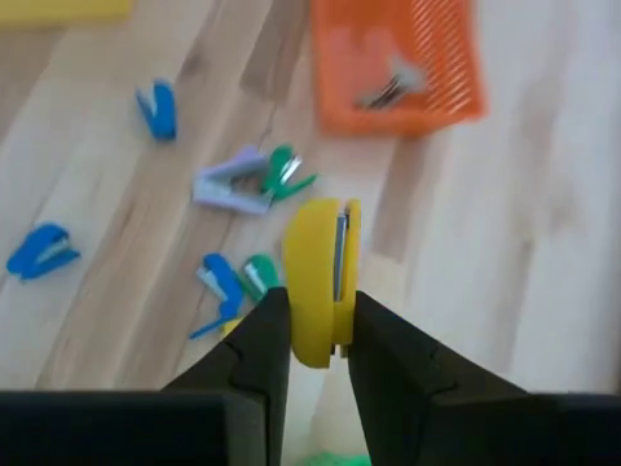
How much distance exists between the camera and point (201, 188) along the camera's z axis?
283mm

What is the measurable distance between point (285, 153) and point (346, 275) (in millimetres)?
215

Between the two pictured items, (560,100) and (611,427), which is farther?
(560,100)

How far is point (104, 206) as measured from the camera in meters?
0.276

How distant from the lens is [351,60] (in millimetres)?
344

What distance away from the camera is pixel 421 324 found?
0.313m

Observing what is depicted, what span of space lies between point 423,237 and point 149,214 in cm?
20.3

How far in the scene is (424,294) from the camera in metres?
0.318

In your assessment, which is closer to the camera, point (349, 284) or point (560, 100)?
point (349, 284)

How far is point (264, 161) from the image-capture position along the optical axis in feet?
0.946

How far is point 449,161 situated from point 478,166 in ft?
0.082

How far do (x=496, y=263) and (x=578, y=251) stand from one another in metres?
0.077

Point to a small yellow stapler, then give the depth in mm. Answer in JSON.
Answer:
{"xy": [318, 264], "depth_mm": 94}

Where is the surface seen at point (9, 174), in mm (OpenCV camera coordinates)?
(-202, -40, 265)

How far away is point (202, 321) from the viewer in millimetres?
277

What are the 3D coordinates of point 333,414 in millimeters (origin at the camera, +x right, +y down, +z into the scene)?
(15, 123, 285)

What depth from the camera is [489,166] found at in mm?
354
